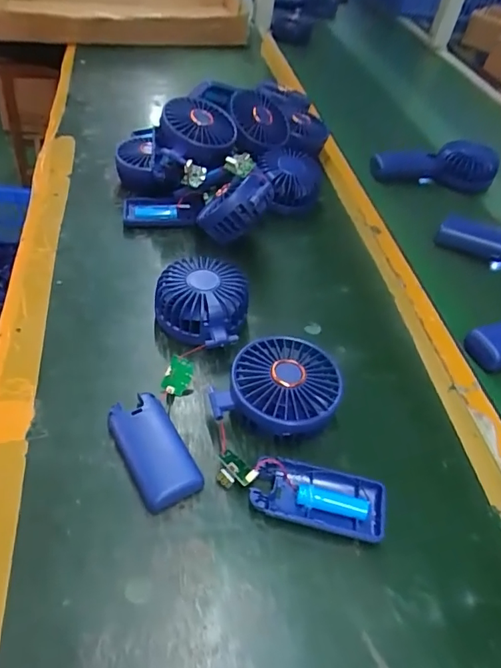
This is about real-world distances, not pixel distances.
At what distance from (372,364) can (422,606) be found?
8.23 inches

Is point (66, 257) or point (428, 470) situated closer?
point (428, 470)

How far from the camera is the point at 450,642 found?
306 millimetres

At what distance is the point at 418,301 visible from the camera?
1.761ft

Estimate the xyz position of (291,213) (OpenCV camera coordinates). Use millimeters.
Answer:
(52, -151, 621)

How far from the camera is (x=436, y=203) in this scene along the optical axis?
741 mm

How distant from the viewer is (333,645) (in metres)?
0.30

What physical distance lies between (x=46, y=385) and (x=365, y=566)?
11.19 inches

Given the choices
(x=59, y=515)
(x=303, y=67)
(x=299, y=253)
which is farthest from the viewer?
(x=303, y=67)

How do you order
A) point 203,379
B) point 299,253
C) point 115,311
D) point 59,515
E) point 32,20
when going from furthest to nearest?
point 32,20
point 299,253
point 115,311
point 203,379
point 59,515

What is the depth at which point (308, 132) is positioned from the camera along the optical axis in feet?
2.33

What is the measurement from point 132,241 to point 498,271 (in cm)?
45.5

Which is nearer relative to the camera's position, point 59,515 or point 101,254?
point 59,515

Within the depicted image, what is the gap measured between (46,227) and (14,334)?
168mm

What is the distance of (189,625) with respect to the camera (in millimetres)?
293

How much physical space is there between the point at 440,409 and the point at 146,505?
0.865 feet

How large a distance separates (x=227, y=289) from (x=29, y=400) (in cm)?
19.6

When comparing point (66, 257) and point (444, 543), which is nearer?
point (444, 543)

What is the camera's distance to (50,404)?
389mm

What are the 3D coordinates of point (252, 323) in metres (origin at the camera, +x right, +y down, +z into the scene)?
(0.002, -0.011, 0.487)

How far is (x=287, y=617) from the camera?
0.30 metres

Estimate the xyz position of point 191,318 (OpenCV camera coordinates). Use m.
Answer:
(-0.053, -0.014, 0.438)

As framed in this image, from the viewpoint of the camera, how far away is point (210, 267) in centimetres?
46.1
